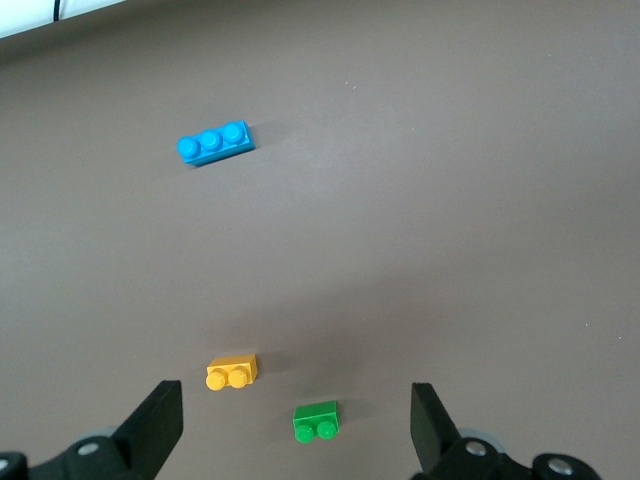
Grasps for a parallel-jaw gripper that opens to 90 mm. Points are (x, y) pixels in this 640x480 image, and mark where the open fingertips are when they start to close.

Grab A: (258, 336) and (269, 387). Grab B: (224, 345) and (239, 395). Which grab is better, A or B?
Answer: B

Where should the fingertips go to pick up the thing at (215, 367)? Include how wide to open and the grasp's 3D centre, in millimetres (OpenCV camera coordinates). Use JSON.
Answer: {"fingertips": [[231, 347], [234, 392]], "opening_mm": 67, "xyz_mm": [-129, 181, 556]}

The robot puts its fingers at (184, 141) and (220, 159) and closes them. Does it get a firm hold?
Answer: No

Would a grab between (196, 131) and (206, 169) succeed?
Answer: Yes

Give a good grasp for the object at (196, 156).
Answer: [[213, 125], [225, 163]]

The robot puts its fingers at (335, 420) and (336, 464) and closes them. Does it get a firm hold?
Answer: No

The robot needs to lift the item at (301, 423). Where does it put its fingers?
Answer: [[287, 411], [345, 428]]

